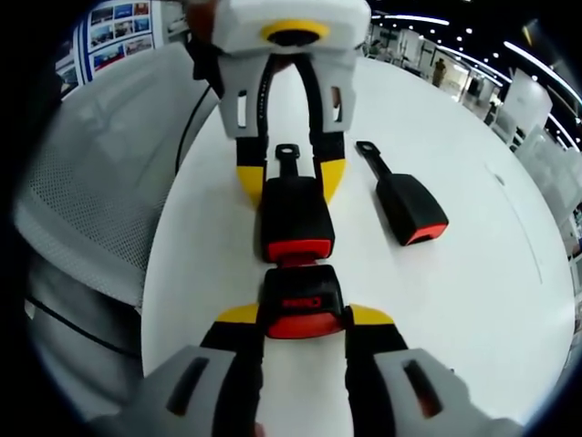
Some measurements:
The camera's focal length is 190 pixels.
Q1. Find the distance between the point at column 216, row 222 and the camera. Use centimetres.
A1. 17.2 centimetres, roughly.

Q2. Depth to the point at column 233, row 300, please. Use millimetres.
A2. The point at column 233, row 300 sits about 131 millimetres away.

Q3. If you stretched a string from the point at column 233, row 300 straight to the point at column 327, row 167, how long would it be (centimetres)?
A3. They're about 12.6 centimetres apart.

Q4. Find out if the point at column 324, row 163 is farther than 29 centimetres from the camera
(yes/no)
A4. no

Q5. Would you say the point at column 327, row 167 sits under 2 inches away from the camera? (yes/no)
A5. no

